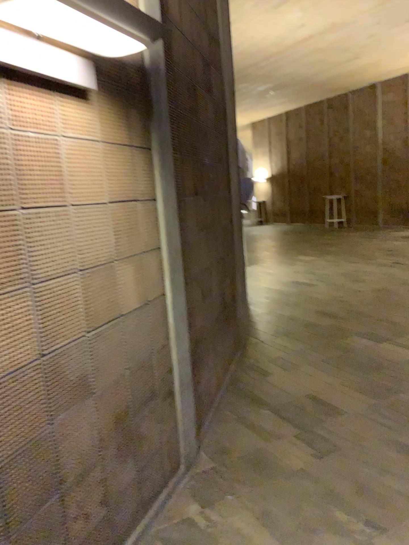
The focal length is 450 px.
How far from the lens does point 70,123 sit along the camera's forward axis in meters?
1.72

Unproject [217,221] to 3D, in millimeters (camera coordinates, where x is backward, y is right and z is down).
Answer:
(-3779, 115, -377)

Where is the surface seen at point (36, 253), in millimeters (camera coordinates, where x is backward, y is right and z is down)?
(-1534, -567, -45)

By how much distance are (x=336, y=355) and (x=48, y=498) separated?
306 centimetres

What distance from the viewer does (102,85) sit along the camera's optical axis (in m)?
1.91

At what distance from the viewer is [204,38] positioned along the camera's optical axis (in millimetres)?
3570

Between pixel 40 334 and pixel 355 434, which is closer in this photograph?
pixel 40 334

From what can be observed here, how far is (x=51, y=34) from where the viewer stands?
4.69 ft

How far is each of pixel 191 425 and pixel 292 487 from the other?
28.3 inches

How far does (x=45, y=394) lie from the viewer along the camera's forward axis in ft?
5.17

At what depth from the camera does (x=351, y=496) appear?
2270 millimetres

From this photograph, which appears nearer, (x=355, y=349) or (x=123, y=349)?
(x=123, y=349)

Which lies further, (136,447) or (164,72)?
(164,72)

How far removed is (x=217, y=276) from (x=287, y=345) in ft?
3.94

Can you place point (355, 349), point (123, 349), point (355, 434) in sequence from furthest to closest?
1. point (355, 349)
2. point (355, 434)
3. point (123, 349)

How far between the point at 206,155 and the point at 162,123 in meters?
1.08

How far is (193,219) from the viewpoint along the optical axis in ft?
10.3

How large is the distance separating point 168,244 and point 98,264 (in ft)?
2.29

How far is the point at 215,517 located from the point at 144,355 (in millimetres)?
853

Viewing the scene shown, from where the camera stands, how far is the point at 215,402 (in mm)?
3352

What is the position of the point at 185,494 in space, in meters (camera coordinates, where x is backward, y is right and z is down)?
(-2.37, -0.10, 1.19)

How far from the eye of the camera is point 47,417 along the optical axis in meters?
1.59

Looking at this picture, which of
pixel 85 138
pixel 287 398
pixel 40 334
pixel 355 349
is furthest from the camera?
pixel 355 349
